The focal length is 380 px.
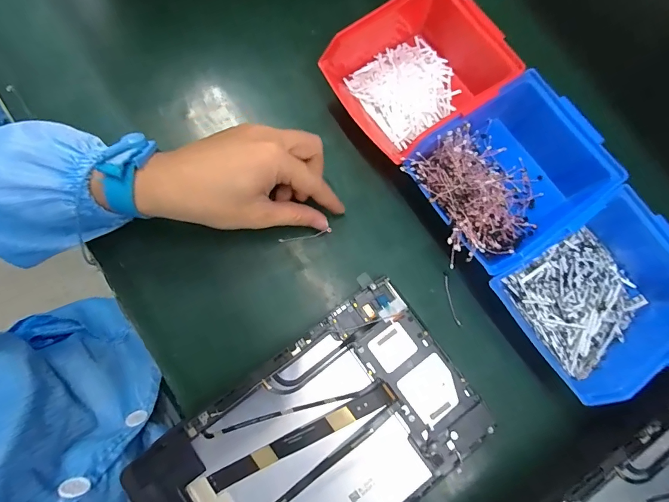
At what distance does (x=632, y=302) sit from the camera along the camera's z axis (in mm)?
346

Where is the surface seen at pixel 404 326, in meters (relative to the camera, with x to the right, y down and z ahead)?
(0.058, 0.062, 0.310)

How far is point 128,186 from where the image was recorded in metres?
0.256

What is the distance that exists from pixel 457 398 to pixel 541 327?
0.097 metres

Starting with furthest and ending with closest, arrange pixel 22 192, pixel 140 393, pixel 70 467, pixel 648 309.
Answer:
pixel 140 393 > pixel 648 309 > pixel 70 467 > pixel 22 192

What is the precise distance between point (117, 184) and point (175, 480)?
0.214 metres

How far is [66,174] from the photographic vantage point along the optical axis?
252mm

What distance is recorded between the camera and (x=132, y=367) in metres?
0.418

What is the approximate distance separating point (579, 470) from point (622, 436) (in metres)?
0.043

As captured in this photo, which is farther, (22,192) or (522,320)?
(522,320)

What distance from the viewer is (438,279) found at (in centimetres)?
34.6

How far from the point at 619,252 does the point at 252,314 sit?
33.7 centimetres

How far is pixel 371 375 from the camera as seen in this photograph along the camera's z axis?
0.301 m

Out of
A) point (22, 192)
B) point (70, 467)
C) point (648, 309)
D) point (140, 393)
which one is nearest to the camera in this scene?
point (22, 192)

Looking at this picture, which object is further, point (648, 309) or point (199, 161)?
point (648, 309)

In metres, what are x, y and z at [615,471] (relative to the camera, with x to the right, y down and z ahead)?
(0.207, 0.163, 0.278)

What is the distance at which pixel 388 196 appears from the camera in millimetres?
353

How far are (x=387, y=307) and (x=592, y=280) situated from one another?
0.625 feet

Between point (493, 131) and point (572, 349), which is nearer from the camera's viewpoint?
point (572, 349)

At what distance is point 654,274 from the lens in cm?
33.3

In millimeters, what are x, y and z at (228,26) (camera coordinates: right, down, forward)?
(-156, -329, 553)

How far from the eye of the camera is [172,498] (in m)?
0.271

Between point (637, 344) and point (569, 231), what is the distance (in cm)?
11.6
